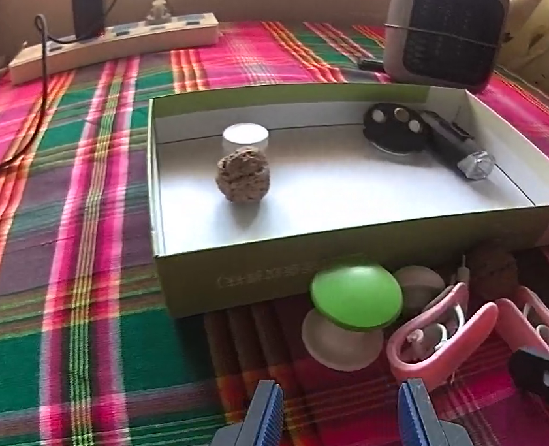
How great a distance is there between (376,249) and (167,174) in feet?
0.44

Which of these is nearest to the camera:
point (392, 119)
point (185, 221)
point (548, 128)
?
point (185, 221)

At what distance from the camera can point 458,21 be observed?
320 mm

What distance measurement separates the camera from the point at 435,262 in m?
0.18

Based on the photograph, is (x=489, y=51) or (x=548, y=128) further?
(x=548, y=128)

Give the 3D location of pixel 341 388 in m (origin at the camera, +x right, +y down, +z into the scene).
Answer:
(0.024, 0.061, 0.140)

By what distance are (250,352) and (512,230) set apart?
14.2 cm

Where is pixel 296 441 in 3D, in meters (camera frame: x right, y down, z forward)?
(0.006, 0.075, 0.124)

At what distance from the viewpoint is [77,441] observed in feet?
0.39

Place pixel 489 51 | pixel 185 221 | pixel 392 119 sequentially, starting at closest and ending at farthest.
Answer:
1. pixel 185 221
2. pixel 392 119
3. pixel 489 51

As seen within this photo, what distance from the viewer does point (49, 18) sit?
50.7 centimetres

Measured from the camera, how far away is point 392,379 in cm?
14.3

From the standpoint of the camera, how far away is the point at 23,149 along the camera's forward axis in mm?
246

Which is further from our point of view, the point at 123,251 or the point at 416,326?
the point at 123,251

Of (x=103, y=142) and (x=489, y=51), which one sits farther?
(x=489, y=51)

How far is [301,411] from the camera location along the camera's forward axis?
13.3 centimetres

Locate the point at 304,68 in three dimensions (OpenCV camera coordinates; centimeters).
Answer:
(2.5, -15.6, 38.5)

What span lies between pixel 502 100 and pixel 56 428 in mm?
488

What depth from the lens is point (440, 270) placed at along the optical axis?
0.18 metres

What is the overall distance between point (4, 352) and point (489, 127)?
0.33m

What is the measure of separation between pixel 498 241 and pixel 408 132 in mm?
107

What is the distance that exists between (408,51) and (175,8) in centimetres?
39.3

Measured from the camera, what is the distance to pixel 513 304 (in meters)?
0.15
